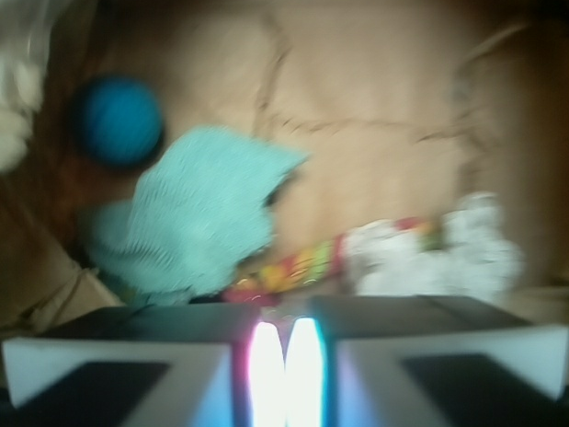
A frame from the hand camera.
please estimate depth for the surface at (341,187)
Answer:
0.147 meters
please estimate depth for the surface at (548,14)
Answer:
0.139 meters
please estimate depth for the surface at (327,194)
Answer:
0.147 meters
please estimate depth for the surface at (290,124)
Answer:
0.147 meters
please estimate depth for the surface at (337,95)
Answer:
0.146 meters
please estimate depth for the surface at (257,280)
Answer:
0.145 meters
